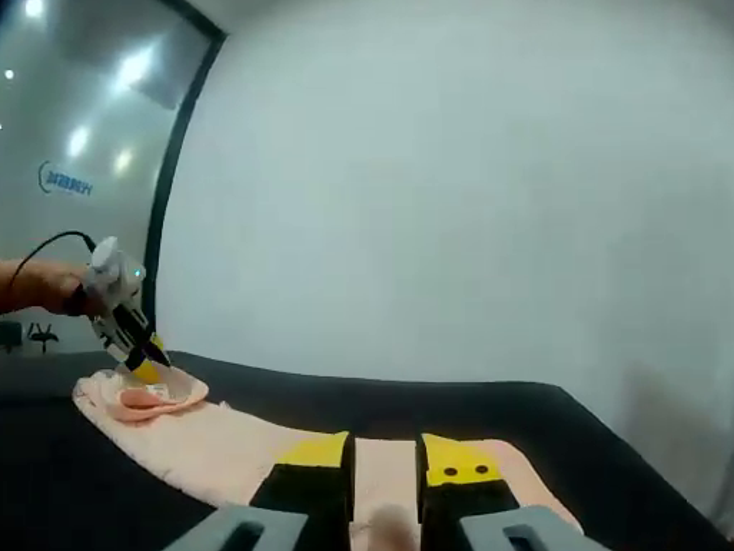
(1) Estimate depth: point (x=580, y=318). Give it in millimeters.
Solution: 483 millimeters
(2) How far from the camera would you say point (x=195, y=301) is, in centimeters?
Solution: 84.5 centimeters
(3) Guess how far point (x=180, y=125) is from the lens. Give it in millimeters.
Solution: 1009 millimeters
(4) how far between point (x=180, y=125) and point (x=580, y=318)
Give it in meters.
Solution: 1.532 meters
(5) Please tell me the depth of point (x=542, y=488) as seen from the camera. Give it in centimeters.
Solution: 14.4 centimeters
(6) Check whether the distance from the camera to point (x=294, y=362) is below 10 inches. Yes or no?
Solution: no
